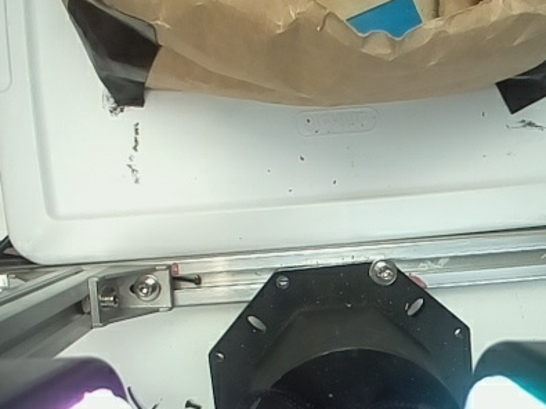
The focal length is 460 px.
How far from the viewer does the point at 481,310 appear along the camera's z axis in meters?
0.27

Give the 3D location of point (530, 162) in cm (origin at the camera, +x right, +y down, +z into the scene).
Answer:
(16.1, -2.7, 27.8)

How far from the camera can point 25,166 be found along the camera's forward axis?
0.28 m

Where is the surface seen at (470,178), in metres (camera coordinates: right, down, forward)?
(0.122, -0.016, 0.278)

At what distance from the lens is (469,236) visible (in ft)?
0.90

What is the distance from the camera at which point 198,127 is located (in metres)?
0.28

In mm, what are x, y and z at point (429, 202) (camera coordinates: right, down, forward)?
(95, -2, 275)

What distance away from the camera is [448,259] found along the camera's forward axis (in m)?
0.28

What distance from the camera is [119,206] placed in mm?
278

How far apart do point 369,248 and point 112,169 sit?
163 millimetres

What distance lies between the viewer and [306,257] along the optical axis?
275 millimetres

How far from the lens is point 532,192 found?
27.5 cm

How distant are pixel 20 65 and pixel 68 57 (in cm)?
3.0

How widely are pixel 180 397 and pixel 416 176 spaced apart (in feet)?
0.65

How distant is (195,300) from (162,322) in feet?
0.08

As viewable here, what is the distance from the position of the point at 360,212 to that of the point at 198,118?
0.374 feet

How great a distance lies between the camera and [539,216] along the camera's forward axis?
27.4cm
